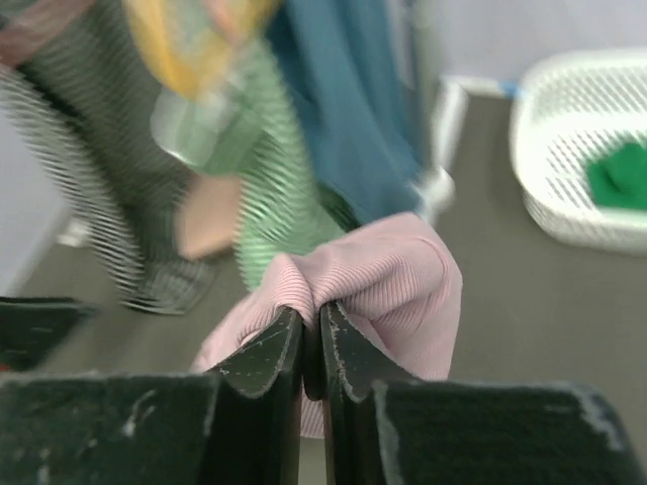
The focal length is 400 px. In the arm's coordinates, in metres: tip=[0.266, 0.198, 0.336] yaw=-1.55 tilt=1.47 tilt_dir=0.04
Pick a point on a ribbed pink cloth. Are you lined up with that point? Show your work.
Ribbed pink cloth: pixel (391, 272)
Spot straight below the gripper: (313, 299)
Gap right in the image ≈ 0.030 m
Gap up in the image ≈ 0.001 m
Image right, in the arm's axes = (cos(yaw), sin(yaw)) = (cos(-1.55), sin(-1.55)) = (0.021, -1.000)
Image up, in the arm's axes = (-sin(yaw), cos(yaw)) = (1.000, 0.021)
Move = gap right · image right + gap up · image up = 0.030 · (0.021, -1.000) + 0.001 · (1.000, 0.021) = (0.002, -0.030) m
Target = tip + move = (0.266, 0.198) + (0.002, -0.030) = (0.268, 0.168) m
Distance to move = √(0.002² + (-0.030)²) = 0.030 m
Lined up (within 0.02 m)? 0.030 ≥ 0.02, so no
